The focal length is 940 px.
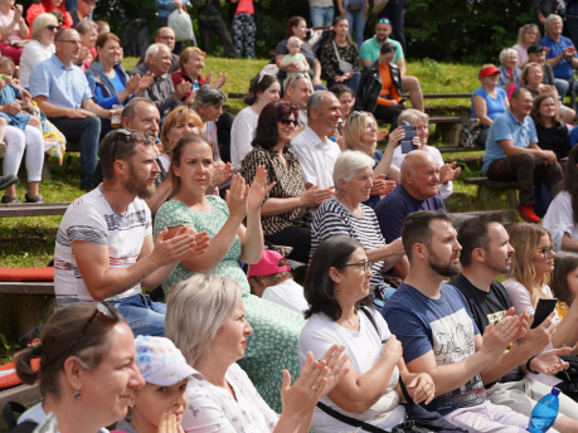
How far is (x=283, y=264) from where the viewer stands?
5.08m

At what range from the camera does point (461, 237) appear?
4.75 m

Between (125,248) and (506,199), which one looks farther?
(506,199)

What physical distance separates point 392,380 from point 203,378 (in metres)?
1.07

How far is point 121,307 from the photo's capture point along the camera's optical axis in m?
4.01

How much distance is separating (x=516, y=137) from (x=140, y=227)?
5859 mm

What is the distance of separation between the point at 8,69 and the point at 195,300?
476 centimetres

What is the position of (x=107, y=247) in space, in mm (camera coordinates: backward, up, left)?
(-3883, -129, 758)

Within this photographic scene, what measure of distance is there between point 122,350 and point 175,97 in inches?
245

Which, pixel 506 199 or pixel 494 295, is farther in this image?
pixel 506 199

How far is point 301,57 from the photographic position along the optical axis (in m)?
9.49

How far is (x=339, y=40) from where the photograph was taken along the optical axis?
11444mm

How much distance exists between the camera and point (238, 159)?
7254 mm

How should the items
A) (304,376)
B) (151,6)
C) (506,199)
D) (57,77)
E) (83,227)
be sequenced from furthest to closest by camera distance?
(151,6) > (506,199) > (57,77) > (83,227) > (304,376)

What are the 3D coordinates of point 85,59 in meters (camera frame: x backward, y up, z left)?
(-8.93, 1.51, 1.96)

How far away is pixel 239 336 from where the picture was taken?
10.4ft

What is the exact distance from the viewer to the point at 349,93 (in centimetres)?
767

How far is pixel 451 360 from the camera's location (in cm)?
420

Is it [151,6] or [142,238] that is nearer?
[142,238]

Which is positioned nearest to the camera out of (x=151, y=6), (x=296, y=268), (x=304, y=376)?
(x=304, y=376)

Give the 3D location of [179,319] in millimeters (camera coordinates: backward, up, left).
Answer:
(-3198, -352, 376)

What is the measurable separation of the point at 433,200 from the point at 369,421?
258 cm

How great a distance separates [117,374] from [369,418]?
1791 millimetres
